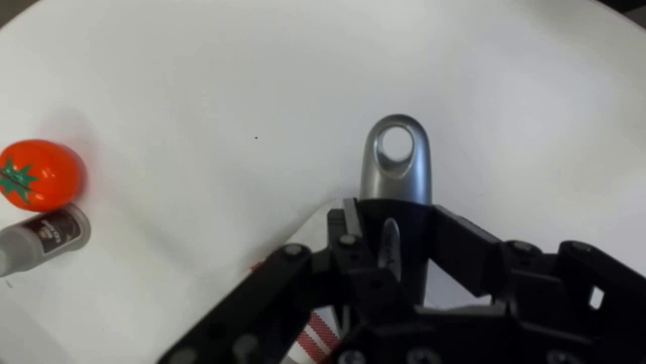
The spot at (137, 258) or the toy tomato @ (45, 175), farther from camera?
The more distant is the spot at (137, 258).
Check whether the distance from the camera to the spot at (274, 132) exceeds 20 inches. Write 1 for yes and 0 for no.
0
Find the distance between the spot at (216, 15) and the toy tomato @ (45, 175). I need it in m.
My estimate is 0.181 meters.
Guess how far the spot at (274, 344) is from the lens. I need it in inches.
Close to 3.9 inches.
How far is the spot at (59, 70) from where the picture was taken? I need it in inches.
About 12.2 inches from the camera.
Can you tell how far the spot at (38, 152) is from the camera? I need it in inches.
11.3 inches or so.
